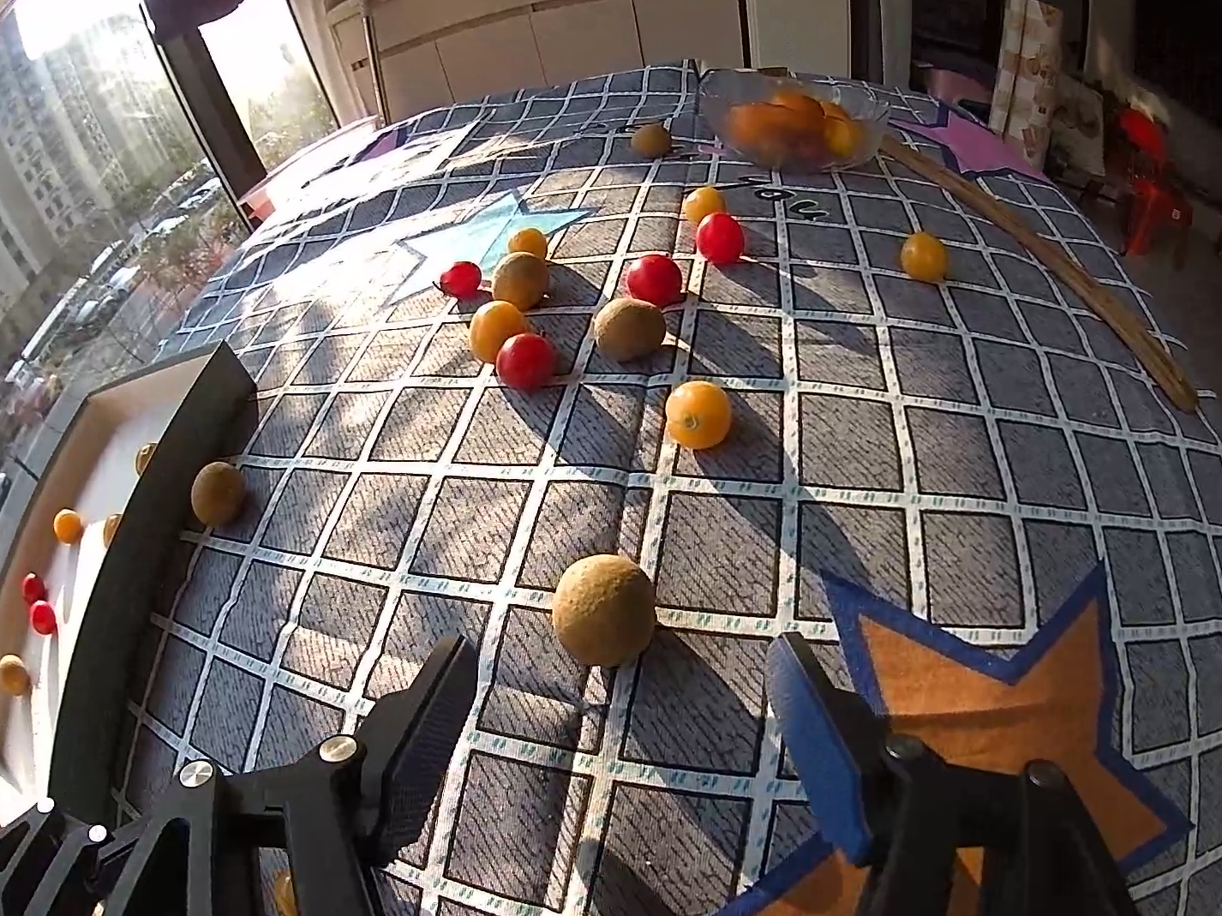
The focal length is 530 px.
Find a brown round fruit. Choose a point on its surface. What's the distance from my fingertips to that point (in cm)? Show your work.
Where the fingertips would meet: pixel (623, 654), depth ~ 12.9 cm
Brown round fruit: pixel (603, 610), depth ~ 11.8 cm
Ahead = object depth - fingertip depth = 11.8 - 12.9 = -1.1 cm
Right of the fingertips ~ -0.5 cm
Down from the fingertips ~ -1.3 cm
Total distance = sqrt(ahead**2 + right**2 + down**2) = sqrt((-1.1)**2 + (-0.5)**2 + (-1.3)**2) = 1.8 cm
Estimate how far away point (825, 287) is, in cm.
20.0
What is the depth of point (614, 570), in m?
0.123
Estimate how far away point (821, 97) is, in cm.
26.2
